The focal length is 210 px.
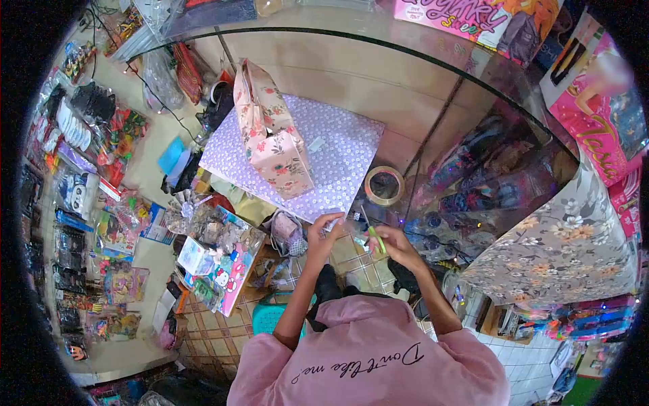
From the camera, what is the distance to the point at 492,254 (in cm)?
25.5

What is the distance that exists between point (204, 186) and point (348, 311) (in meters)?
1.018

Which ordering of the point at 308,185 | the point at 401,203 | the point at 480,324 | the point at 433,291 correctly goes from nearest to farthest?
the point at 433,291, the point at 308,185, the point at 401,203, the point at 480,324

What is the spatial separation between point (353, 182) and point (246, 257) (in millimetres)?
734

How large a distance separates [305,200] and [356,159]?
0.543ft

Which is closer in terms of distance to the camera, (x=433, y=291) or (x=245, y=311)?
(x=433, y=291)

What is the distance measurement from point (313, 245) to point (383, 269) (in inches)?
45.55

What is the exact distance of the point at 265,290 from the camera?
130.8 cm

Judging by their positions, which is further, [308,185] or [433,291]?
[308,185]

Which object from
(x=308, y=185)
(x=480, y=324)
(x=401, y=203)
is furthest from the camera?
(x=480, y=324)

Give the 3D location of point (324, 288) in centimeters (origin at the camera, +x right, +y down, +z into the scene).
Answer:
(-9.9, 61.1, 136.2)

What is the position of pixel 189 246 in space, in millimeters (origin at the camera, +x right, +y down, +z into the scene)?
(-719, 220, 799)

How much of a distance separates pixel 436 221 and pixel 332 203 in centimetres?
37.5

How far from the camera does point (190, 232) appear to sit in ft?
2.591

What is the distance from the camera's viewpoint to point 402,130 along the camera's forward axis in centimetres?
54.0

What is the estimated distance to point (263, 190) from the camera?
520 millimetres

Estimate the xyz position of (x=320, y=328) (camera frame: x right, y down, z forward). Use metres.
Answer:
(-0.037, 0.263, 0.370)

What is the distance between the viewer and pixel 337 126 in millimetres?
554

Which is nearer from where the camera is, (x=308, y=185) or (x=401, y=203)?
(x=308, y=185)

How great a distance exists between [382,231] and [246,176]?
0.380 meters

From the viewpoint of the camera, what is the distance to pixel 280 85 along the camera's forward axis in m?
0.572

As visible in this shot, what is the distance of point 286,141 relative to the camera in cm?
30.2

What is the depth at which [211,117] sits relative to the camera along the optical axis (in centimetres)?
53.8
